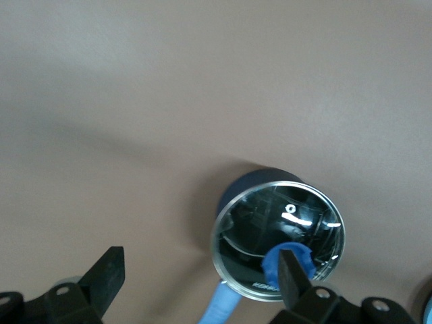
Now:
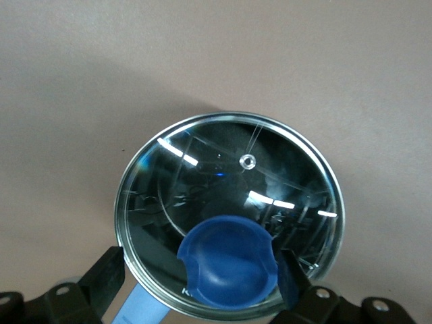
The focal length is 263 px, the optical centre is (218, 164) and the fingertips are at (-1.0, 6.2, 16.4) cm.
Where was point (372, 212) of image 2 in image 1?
[360, 221]
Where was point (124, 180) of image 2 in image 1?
[216, 231]
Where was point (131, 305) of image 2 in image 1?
[218, 297]
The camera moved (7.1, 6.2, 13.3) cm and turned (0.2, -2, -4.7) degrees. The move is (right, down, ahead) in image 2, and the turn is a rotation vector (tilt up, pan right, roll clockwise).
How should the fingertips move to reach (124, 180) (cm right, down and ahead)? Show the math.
Same point in image 1: (216, 231)
Lens distortion: small
Without the rotation = (216, 231) rotated by (-0.2, 2, 4.7) degrees = (220, 232)
Disparity in x = 220 - 124 = 96 px
Pixels from centre = 220 - 218 = 2 px
Depth = (focal length * move right - pixels from centre * move ahead) / disparity = (263 * 7.1 - 2 * 13.3) / 96 = (1867.3 - 26.6) / 96 = 1840.7 / 96 = 19.2 cm
Right of the camera = (x - centre x) * depth / focal length = (124 - 218) * 19.2 / 263 = -6.9 cm
Down from the camera = (y - centre y) * depth / focal length = (180 - 164) * 19.2 / 263 = 1.2 cm
From the fingertips = (right, down, depth) - fingertips = (-6.9, 1.2, 19.2) - (-1.0, 6.2, 16.4) = (-5.9, -5.0, 2.8) cm
Between the fingers? no
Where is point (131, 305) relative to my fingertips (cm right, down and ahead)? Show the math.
Same point in image 1: (218, 297)
Lens distortion: small
Without the rotation = (218, 297) rotated by (-0.2, 2, 4.7) degrees = (216, 298)
Disparity in x = 216 - 131 = 85 px
Pixels from centre = 216 - 218 = -2 px
Depth = (focal length * move right - pixels from centre * move ahead) / disparity = (263 * 7.1 - (-2) * 13.3) / 85 = (1867.3 - (-26.6)) / 85 = 1893.9 / 85 = 22.3 cm
Right of the camera = (x - centre x) * depth / focal length = (131 - 218) * 22.3 / 263 = -7.4 cm
Down from the camera = (y - centre y) * depth / focal length = (305 - 164) * 22.3 / 263 = 12.0 cm
From the fingertips = (right, down, depth) - fingertips = (-7.4, 12.0, 22.3) - (-1.0, 6.2, 16.4) = (-6.4, 5.8, 5.9) cm
Between the fingers? no
